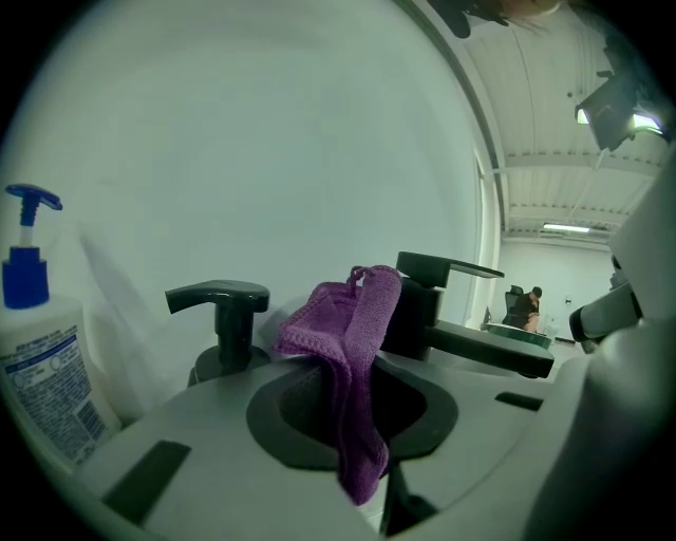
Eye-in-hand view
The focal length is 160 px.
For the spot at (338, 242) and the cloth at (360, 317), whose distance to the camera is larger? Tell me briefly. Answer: It would be the spot at (338, 242).
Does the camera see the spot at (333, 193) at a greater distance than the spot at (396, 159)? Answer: No.
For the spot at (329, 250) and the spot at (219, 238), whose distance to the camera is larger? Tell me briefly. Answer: Looks like the spot at (329, 250).
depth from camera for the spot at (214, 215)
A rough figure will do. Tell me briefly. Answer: Depth: 0.09 m.
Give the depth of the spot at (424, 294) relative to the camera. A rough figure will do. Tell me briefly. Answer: Depth: 0.13 m.
